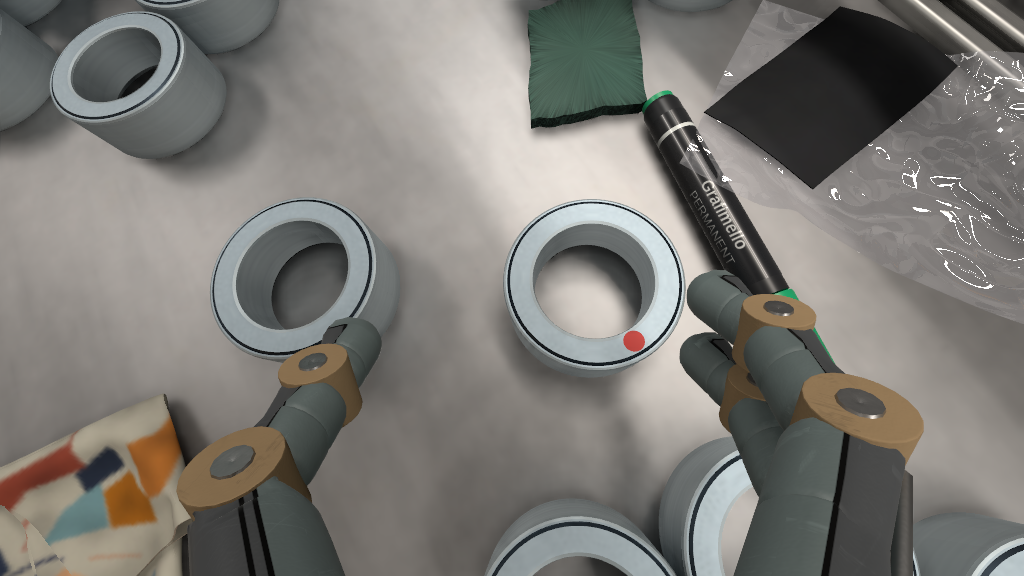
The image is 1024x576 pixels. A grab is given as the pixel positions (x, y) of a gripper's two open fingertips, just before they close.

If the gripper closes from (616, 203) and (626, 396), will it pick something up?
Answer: Yes

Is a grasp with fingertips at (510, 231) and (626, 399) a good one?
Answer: Yes

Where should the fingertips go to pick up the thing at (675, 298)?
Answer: [[489, 259], [693, 331]]

